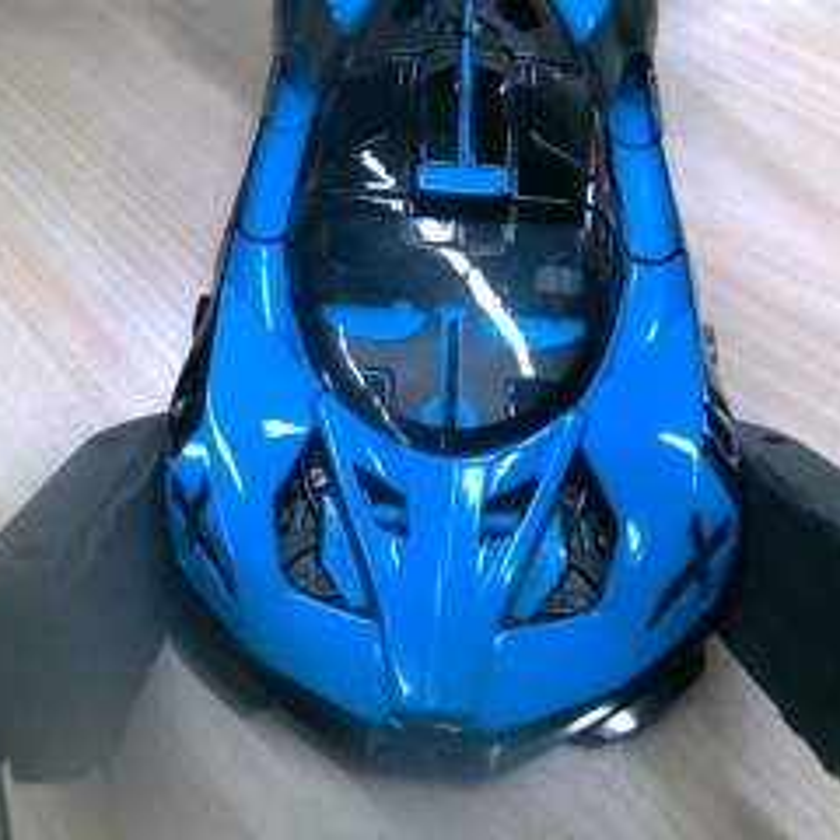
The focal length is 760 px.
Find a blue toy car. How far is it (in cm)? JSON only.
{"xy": [449, 495], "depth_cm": 8.6}
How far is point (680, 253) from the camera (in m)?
0.093
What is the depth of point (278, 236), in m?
0.105
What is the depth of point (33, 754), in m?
0.062
